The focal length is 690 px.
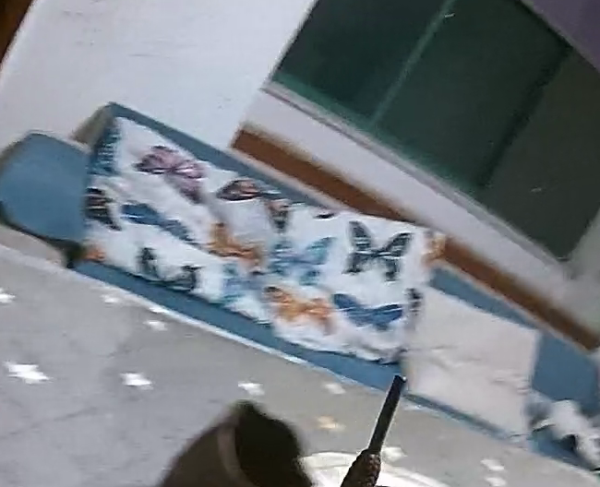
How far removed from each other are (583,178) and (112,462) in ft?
11.474

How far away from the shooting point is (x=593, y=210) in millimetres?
3556

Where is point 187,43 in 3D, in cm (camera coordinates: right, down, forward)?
(-35.1, -65.4, 212.5)

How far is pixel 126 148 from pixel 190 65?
0.392 m

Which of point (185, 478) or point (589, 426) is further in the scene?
point (589, 426)

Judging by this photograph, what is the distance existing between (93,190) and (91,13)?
1.995 feet

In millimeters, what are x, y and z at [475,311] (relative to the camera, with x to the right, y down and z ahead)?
(634, 232, 2425)

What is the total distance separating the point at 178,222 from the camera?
1.939 m

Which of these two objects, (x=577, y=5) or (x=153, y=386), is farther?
(x=577, y=5)

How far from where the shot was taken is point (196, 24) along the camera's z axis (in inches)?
83.20

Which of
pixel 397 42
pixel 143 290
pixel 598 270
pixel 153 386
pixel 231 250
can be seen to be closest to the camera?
pixel 153 386

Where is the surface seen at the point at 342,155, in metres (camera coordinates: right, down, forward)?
(0.173, -0.376, 2.890)

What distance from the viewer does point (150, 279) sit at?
5.887 feet

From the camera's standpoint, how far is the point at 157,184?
194.1 cm

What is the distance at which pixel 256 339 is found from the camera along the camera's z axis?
1.883m

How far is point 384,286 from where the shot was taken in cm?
225.0

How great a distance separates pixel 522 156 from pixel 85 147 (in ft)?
7.193

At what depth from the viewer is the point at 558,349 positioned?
2.693m

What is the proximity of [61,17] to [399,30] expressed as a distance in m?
1.557

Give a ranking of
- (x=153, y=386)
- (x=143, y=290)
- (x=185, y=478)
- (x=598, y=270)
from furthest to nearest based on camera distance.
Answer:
1. (x=598, y=270)
2. (x=143, y=290)
3. (x=153, y=386)
4. (x=185, y=478)

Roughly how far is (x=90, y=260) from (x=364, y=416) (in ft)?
3.876

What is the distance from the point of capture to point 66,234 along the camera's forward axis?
4.520 feet

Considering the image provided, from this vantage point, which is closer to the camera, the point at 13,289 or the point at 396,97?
the point at 13,289
